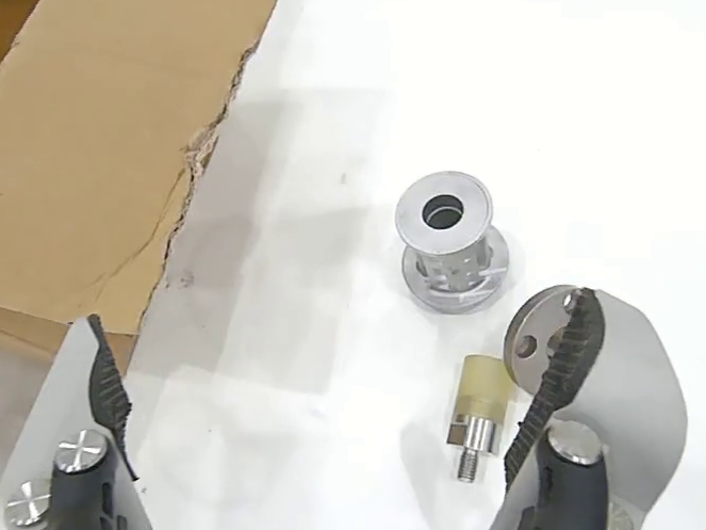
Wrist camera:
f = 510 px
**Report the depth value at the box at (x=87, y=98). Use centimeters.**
Roughly 24.4 centimeters.

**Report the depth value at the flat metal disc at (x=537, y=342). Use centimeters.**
Roughly 24.1 centimeters.

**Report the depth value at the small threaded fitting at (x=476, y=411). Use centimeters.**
Roughly 24.4 centimeters.

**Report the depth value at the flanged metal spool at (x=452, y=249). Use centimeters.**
Roughly 23.6 centimeters.

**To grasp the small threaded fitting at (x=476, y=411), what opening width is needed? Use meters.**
The small threaded fitting at (x=476, y=411): about 0.025 meters.

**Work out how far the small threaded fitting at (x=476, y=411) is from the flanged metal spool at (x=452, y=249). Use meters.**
The distance is about 0.078 meters.

